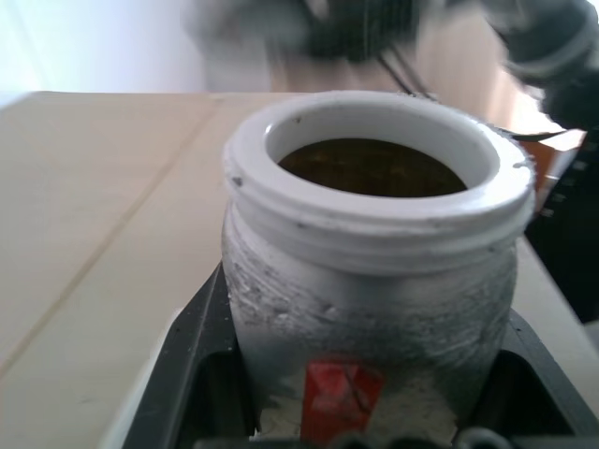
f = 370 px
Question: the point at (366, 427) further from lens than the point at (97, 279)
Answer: No.

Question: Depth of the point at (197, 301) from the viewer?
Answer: Approx. 0.070 metres.

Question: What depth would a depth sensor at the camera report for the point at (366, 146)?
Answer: Approx. 0.069 metres.

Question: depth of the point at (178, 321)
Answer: Approx. 0.066 metres.

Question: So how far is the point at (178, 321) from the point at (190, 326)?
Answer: Approx. 0.003 metres.

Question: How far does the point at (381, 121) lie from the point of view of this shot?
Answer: Approx. 0.065 metres.

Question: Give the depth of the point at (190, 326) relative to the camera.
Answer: Approx. 0.064 metres.

